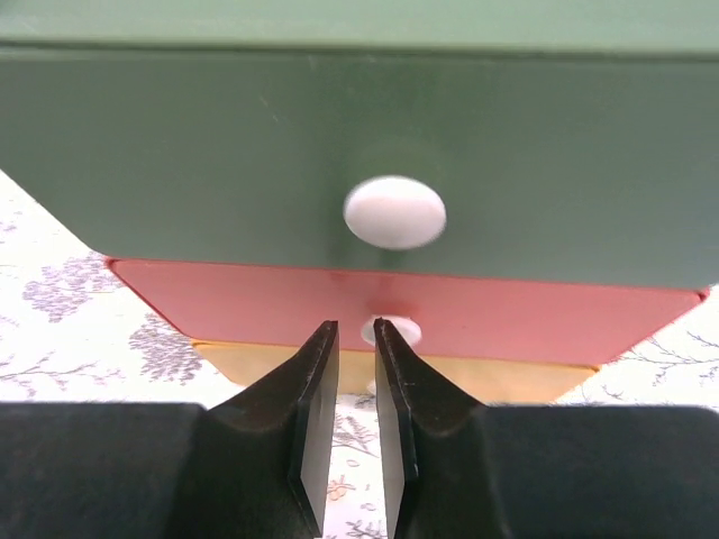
**Is the point at (10, 321) more than 15 cm from where the picture was taken? (yes/no)**
yes

**Is the point at (152, 107) more than 15 cm from where the picture was taken? (yes/no)**
no

**Is the point at (370, 322) more than 7 cm from where the picture was taken? (yes/no)**
yes

